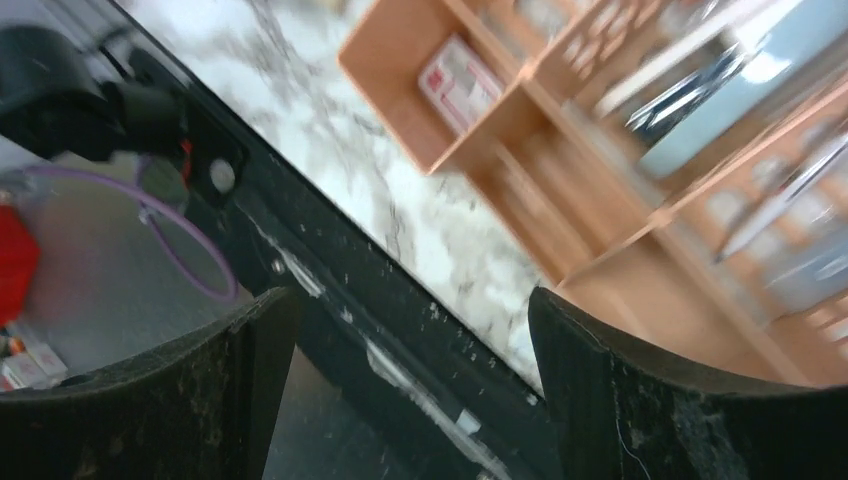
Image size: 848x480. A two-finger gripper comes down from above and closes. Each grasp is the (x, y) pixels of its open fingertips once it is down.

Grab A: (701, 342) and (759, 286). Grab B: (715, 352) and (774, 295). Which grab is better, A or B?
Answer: B

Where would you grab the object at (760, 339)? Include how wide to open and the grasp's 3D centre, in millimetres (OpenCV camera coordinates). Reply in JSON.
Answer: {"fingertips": [[742, 365], [800, 333]], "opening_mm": 30, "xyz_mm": [176, 55, 219]}

